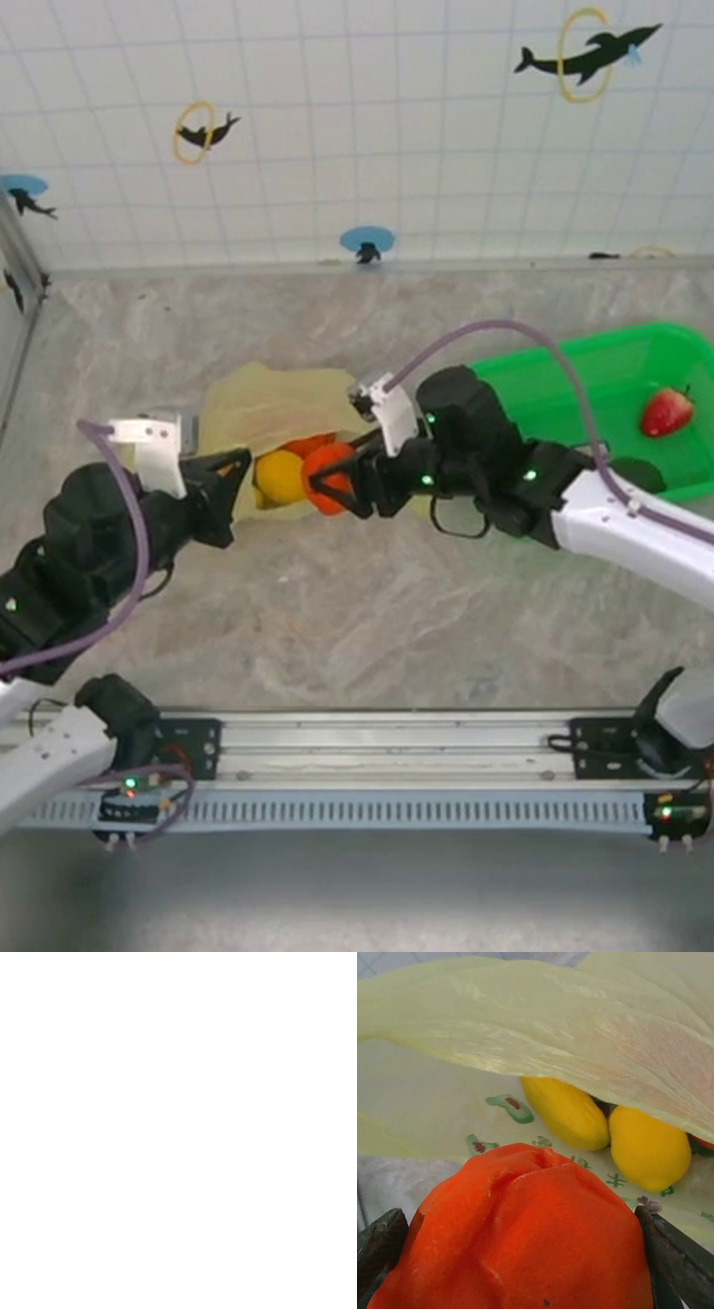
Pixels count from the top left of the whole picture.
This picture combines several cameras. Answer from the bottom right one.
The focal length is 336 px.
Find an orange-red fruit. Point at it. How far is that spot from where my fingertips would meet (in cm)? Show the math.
Where the fingertips would meet: pixel (518, 1226), depth ≈ 9.5 cm
Orange-red fruit: pixel (521, 1233), depth ≈ 7.3 cm
Forward = object depth − fingertip depth = 7.3 − 9.5 = -2.2 cm
Right of the fingertips ≈ 0.0 cm
Down from the fingertips ≈ -0.7 cm
Total distance = √(forward² + right² + down²) = √((-2.2)² + 0.0² + (-0.7)²) = 2.3 cm
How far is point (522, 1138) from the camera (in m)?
0.373
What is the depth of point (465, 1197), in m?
0.079
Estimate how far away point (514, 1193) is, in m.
0.080
